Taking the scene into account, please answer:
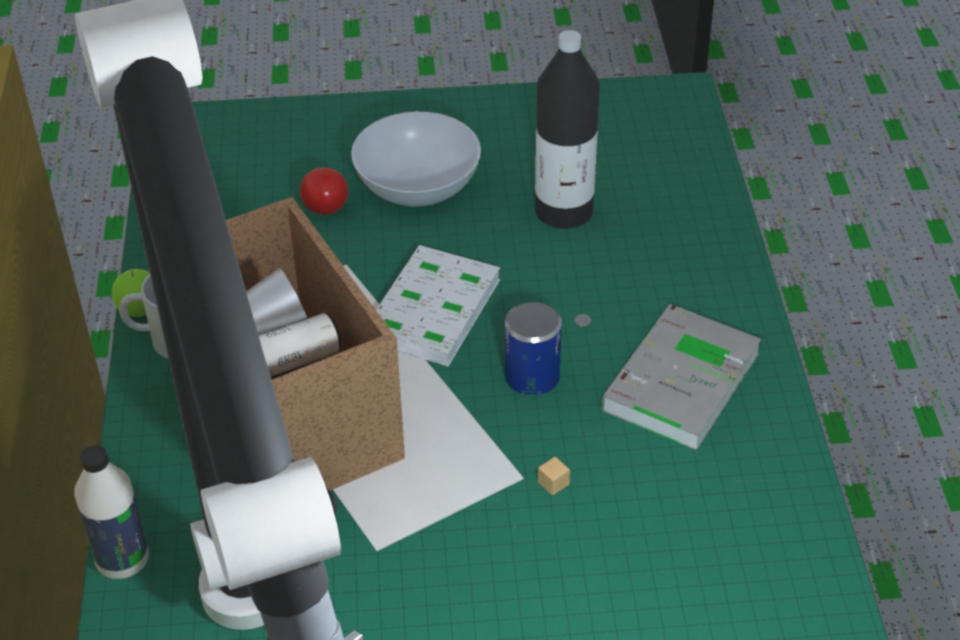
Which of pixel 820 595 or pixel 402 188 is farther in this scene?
pixel 402 188

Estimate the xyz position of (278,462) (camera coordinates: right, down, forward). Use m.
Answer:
(-0.155, 0.110, 1.216)

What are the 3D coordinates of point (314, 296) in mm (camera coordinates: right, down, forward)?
(-220, -31, 2096)

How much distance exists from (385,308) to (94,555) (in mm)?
539

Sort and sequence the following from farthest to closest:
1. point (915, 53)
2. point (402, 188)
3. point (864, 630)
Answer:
point (915, 53) > point (402, 188) > point (864, 630)

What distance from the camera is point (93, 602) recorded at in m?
1.880

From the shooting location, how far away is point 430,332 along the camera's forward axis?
215.9cm

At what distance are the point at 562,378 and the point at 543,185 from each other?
0.328m

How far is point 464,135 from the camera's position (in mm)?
2425

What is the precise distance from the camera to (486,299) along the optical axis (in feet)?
7.338

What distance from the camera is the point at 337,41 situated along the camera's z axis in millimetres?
4264

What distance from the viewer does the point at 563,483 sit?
1.989 m

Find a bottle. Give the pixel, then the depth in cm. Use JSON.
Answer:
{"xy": [566, 136], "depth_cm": 222.6}

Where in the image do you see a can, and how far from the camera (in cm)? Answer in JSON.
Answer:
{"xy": [300, 343], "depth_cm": 195.5}

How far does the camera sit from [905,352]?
341.1 cm

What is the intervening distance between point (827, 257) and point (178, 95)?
2543 mm

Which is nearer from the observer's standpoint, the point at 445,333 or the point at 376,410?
the point at 376,410

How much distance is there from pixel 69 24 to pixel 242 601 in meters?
2.875

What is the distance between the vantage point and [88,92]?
411.2 cm
